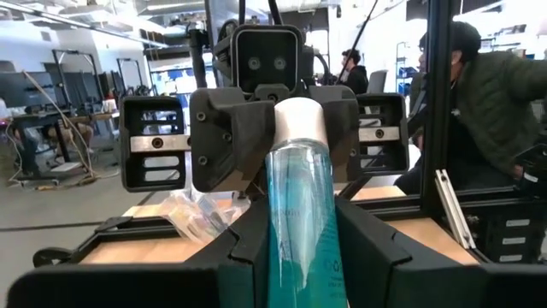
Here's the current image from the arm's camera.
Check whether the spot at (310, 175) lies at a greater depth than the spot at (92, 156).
No.

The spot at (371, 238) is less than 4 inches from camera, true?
Yes.

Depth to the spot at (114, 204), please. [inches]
118.4

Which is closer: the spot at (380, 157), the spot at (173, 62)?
spot at (380, 157)

